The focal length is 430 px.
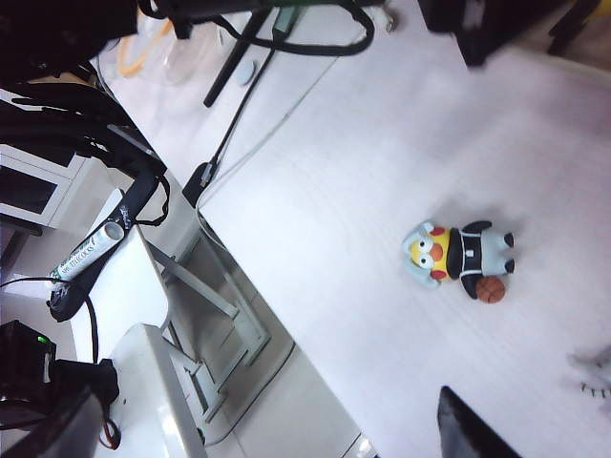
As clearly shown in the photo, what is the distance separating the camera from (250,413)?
1.423m

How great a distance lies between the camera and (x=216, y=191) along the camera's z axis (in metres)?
0.488

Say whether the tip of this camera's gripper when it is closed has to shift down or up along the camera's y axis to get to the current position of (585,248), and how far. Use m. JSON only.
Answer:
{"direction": "up", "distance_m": 0.026}

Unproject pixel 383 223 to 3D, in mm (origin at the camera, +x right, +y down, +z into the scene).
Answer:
(54, -3, 322)

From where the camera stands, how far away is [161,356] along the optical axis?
49.9 centimetres

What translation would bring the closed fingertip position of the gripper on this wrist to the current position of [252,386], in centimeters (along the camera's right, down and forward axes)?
(-18.6, 49.4, 135.6)

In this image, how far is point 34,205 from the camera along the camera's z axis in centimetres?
324.8

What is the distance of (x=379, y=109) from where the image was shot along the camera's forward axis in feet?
1.190

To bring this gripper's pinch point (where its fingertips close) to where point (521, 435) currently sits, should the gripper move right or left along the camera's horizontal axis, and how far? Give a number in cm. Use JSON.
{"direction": "right", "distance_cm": 11.6}

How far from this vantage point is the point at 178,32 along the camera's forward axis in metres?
0.224

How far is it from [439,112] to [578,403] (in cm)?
20.6

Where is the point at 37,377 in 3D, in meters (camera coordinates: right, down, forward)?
(-0.260, 0.143, 0.414)

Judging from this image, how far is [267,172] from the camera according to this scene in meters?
0.437

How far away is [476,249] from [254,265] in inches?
8.58

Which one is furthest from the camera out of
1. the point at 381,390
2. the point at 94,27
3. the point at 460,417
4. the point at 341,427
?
the point at 341,427

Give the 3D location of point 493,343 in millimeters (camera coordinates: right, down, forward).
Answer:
(102, 65, 245)

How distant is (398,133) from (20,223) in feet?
12.185

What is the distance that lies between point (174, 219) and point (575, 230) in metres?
2.100

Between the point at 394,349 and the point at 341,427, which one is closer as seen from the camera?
the point at 394,349

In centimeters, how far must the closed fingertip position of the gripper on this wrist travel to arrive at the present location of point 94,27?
16.6

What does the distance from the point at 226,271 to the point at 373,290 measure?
4.801 ft

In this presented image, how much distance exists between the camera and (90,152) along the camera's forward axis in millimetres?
1522

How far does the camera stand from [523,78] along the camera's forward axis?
284 millimetres

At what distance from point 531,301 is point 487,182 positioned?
8.0cm

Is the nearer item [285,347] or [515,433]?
[515,433]

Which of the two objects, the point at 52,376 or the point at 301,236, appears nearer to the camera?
the point at 301,236

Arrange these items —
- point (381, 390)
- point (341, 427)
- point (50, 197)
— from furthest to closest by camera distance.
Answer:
point (50, 197) > point (341, 427) > point (381, 390)
